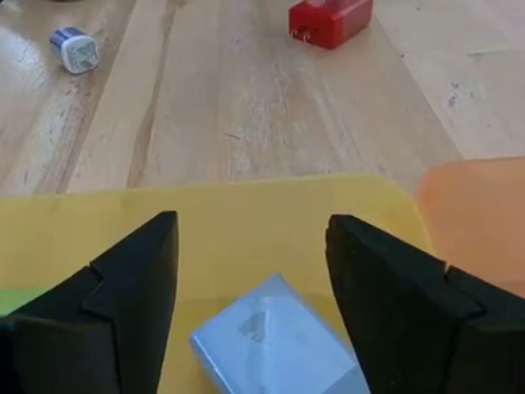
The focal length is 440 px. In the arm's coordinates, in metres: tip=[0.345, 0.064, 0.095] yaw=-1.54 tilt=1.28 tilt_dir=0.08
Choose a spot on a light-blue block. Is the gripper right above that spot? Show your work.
Light-blue block: at (278, 333)
Going straight down, the gripper lands at: (271, 366)
Offset right in the image ≈ 0.003 m
Offset up in the image ≈ 0.012 m
Image right, in the arm's axes = (cos(yaw), sin(yaw)) = (cos(-1.54), sin(-1.54)) = (0.031, -1.000)
Image up, in the arm's axes = (-sin(yaw), cos(yaw)) = (1.000, 0.031)
Move = offset right × image right + offset up × image up = 0.003 × (0.031, -1.000) + 0.012 × (1.000, 0.031) = (0.012, -0.003) m
New position = tip + move = (0.345, 0.064) + (0.012, -0.003) = (0.357, 0.061) m
Distance to move = √(0.012² + (-0.003)²) = 0.012 m
Lined up (within 0.02 m)? 0.012 < 0.02, so yes
